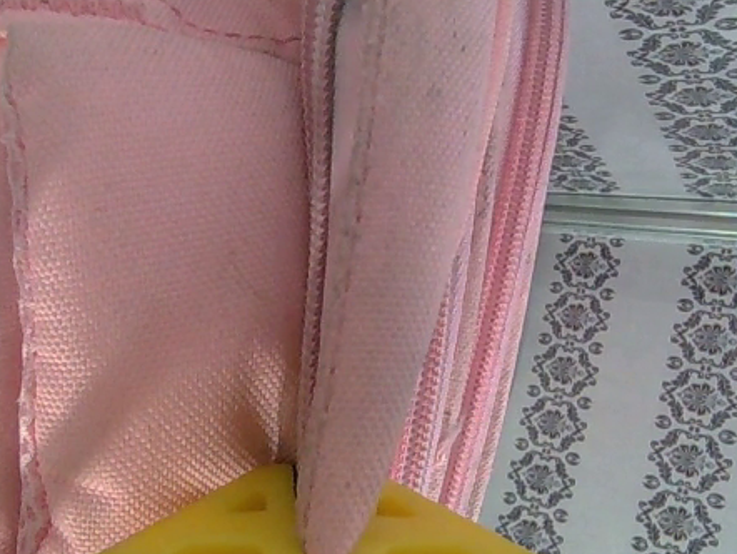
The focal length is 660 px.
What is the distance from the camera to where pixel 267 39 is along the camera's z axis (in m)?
0.094

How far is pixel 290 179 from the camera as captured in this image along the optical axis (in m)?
0.092

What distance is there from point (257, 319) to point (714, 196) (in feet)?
2.215

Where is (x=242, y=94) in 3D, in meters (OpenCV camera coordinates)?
(-0.018, -0.026, 0.091)

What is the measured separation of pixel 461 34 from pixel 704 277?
695mm

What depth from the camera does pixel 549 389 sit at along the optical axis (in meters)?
0.737

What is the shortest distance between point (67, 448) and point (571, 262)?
727 millimetres

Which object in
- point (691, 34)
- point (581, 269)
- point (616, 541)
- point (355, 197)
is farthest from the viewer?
point (581, 269)

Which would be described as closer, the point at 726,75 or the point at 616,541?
the point at 726,75

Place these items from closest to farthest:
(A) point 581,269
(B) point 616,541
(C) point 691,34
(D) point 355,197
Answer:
1. (D) point 355,197
2. (C) point 691,34
3. (B) point 616,541
4. (A) point 581,269

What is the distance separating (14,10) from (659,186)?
0.678 meters

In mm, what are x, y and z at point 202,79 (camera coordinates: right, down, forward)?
(-23, -28, 90)

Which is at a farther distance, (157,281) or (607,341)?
(607,341)

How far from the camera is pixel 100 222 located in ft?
0.284

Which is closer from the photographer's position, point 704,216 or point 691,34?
point 691,34

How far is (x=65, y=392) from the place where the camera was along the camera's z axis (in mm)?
88

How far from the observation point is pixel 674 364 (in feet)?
2.228

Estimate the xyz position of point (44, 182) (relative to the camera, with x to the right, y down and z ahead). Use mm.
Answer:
(-44, -13, 85)

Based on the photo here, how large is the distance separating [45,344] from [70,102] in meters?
0.033

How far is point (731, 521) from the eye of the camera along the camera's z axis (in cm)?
61.9

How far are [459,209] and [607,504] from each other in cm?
68.6

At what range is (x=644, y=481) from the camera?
665 millimetres

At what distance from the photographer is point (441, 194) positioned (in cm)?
7.3
